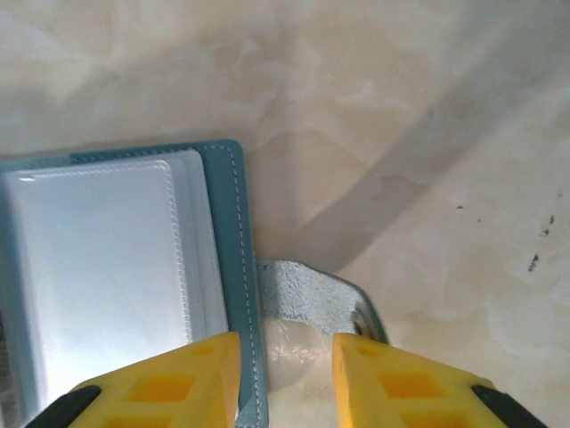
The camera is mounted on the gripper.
distance from camera to the short pale strap @ 307,308?
(a) 4.8 in
(b) 2.1 in
(c) 3.2 in
(a) 4.8 in
From this vantage point, how far off is pixel 514,171?
(a) 7.9 in
(b) 4.7 in
(b) 4.7 in
Determine whether pixel 272,219 is positioned at a distance of less than 10 in from the camera.
(a) No
(b) Yes
(b) Yes
